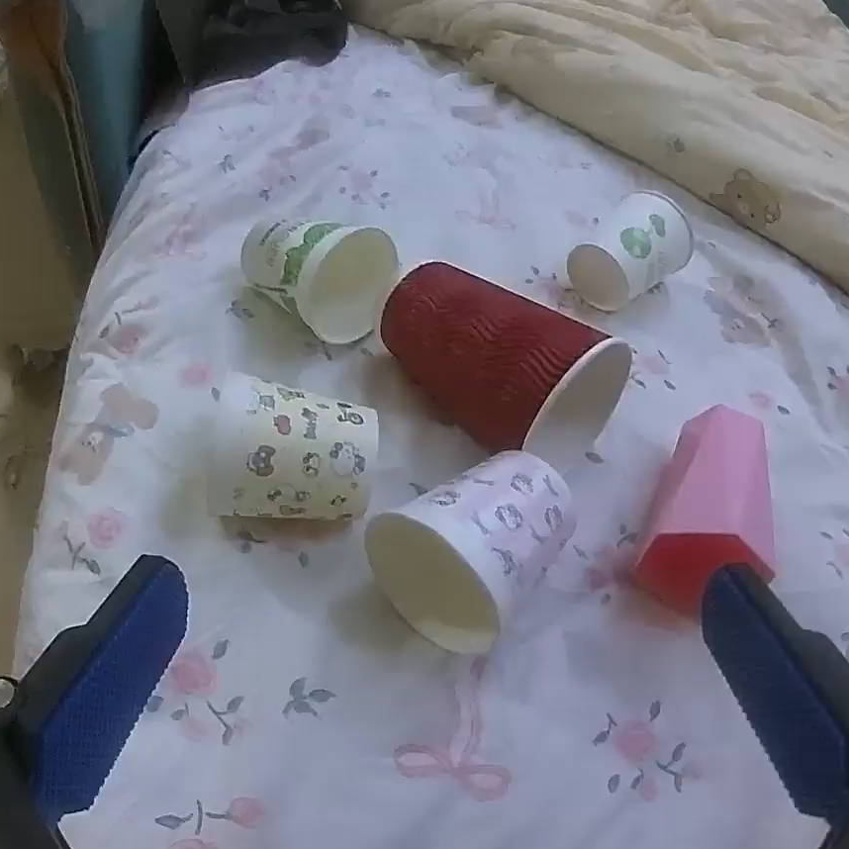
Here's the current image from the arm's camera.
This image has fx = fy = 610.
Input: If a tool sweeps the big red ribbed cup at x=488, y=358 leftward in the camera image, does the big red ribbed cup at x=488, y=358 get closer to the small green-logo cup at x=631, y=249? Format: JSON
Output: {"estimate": "no"}
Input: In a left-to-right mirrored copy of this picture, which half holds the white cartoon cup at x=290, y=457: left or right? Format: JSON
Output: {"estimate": "right"}
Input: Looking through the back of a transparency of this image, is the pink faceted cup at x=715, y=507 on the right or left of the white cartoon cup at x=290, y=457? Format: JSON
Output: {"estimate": "left"}
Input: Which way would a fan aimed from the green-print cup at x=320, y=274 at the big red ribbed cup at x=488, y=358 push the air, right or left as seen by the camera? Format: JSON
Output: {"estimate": "right"}
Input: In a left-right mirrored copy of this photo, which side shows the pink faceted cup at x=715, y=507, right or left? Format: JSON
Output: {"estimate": "left"}
